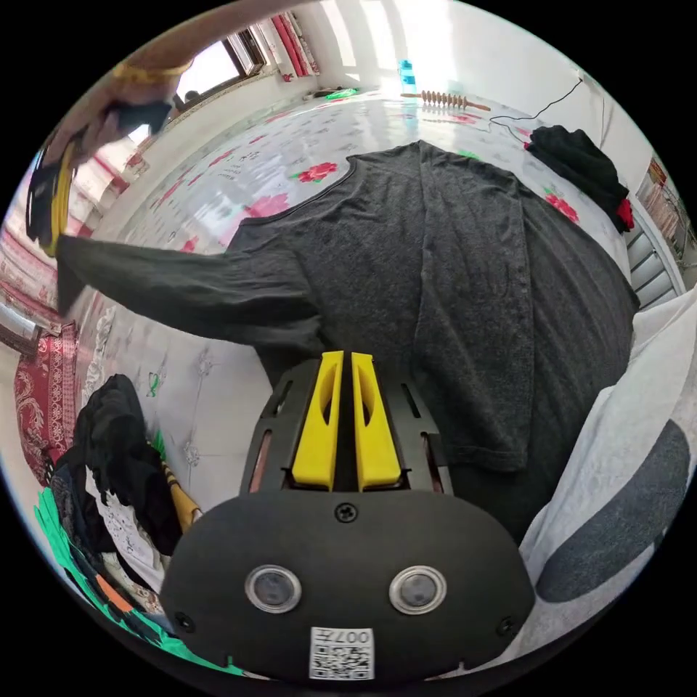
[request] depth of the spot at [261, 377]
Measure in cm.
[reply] Measured from the camera, the spot at [261, 377] is 20.7 cm away.
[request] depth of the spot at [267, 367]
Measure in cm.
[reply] Measured from the camera, the spot at [267, 367] is 20.6 cm away.
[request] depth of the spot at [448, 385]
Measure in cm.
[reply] Measured from the camera, the spot at [448, 385] is 16.3 cm away.
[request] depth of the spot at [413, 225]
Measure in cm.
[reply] Measured from the camera, the spot at [413, 225] is 21.5 cm away.
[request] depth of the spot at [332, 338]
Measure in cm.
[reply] Measured from the camera, the spot at [332, 338] is 19.6 cm away.
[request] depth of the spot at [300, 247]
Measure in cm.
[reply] Measured from the camera, the spot at [300, 247] is 24.2 cm away.
